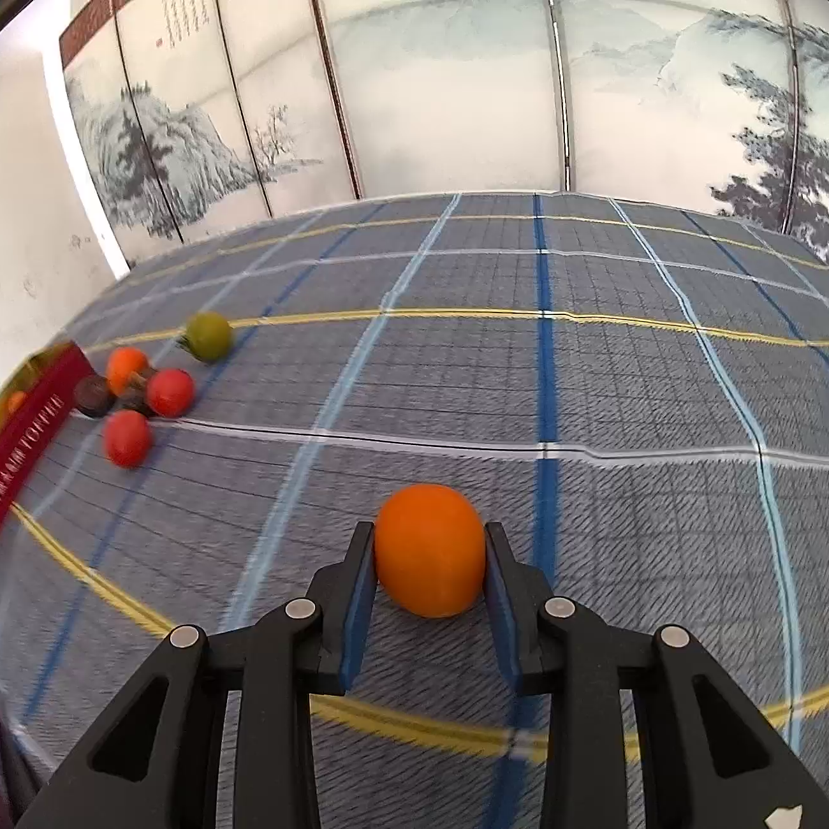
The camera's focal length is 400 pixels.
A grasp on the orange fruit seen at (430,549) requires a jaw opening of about 3 cm.
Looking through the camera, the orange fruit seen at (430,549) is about 10 cm away.
